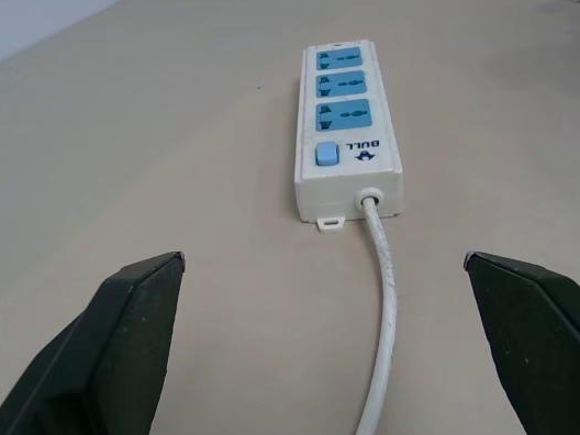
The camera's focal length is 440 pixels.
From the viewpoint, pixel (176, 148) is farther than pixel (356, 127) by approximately 3.6 inches.
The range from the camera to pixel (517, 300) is 3.2 inches.
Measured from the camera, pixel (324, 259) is 9.2 inches away.
